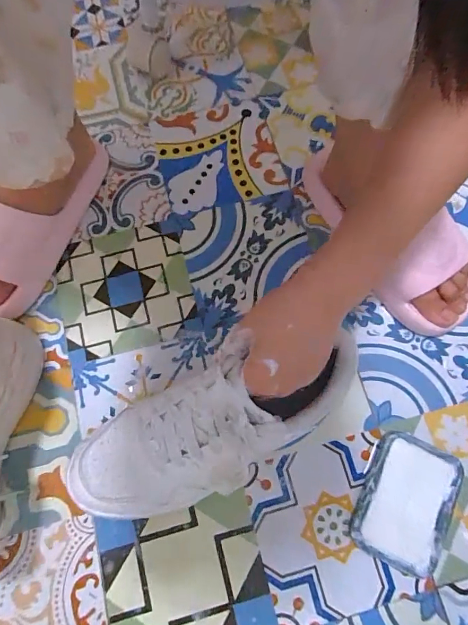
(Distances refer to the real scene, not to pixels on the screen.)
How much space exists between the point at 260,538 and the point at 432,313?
288 millimetres

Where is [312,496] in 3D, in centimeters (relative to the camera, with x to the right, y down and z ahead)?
(7.9, 18.4, 39.8)

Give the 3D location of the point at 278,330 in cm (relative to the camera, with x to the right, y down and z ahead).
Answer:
(3.3, 1.3, 29.6)

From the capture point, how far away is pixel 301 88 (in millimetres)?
570

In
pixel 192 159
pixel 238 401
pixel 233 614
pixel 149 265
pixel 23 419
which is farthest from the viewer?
pixel 192 159

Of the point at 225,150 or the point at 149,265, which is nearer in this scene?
the point at 149,265

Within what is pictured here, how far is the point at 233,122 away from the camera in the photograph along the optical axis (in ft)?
1.773

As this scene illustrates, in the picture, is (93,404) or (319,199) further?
(319,199)

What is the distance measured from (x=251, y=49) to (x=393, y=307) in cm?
41.8

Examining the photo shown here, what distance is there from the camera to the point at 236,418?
1.013 feet

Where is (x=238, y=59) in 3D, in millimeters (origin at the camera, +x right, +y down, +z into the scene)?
(6, -353, 570)

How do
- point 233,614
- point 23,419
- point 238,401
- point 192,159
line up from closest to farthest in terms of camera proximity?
point 238,401 → point 233,614 → point 23,419 → point 192,159

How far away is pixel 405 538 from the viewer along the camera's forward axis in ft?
1.190

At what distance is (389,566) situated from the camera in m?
0.371

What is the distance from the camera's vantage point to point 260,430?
12.31 inches

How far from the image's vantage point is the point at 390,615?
36.2cm

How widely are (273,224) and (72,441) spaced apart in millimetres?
333

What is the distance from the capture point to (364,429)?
16.34 inches

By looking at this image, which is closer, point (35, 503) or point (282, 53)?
point (35, 503)

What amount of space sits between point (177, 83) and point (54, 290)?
1.081ft

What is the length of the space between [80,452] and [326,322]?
0.251 meters

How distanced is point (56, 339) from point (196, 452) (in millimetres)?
218

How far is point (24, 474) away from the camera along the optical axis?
15.90 inches
